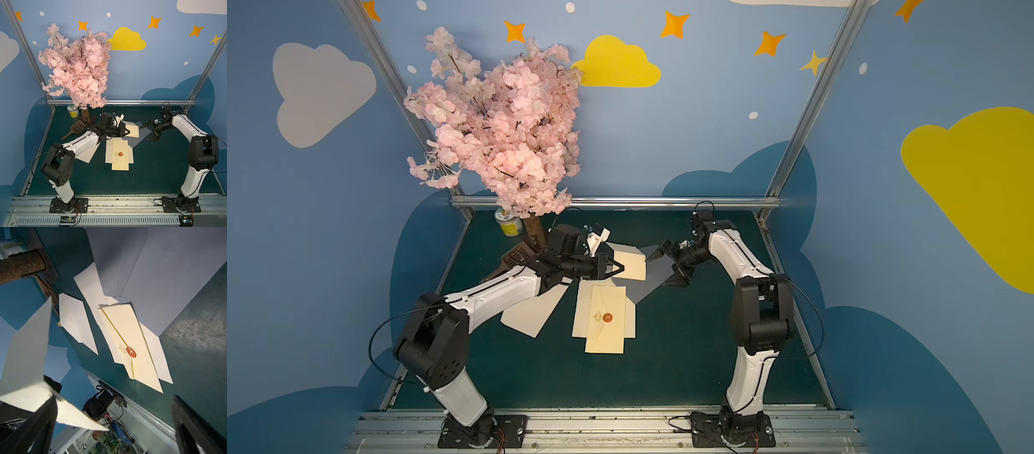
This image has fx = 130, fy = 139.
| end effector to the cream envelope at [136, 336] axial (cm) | 16.7 |
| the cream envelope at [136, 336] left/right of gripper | right |
